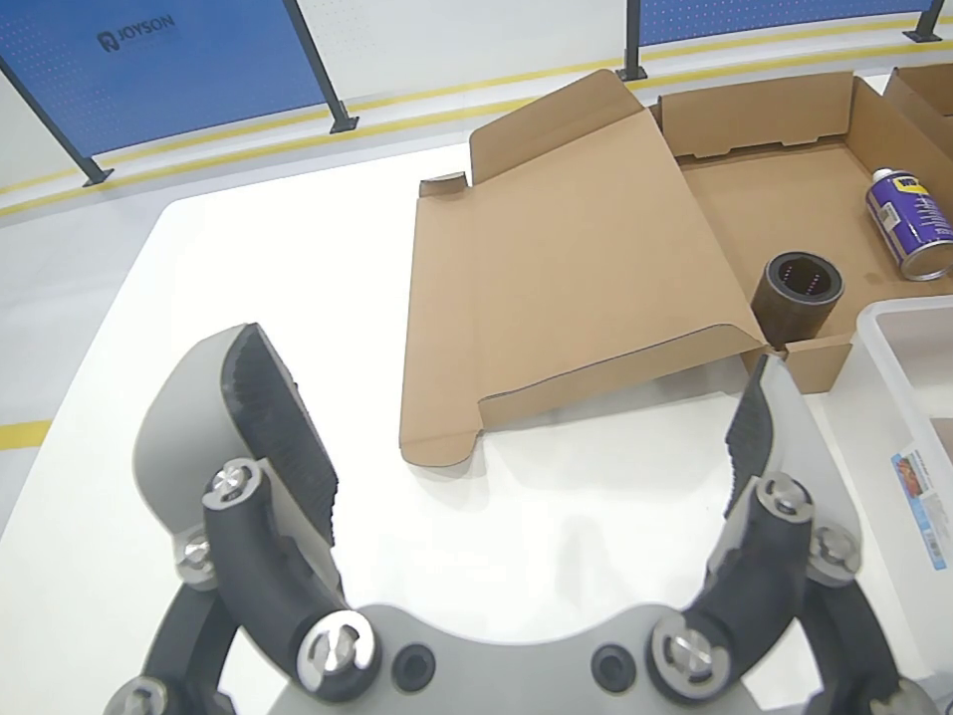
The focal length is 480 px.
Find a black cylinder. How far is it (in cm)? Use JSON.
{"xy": [801, 294], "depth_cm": 33.9}
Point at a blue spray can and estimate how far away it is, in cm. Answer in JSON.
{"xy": [913, 224], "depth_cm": 37.3}
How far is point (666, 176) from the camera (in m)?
0.419
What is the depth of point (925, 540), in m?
0.257
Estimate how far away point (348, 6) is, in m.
2.052
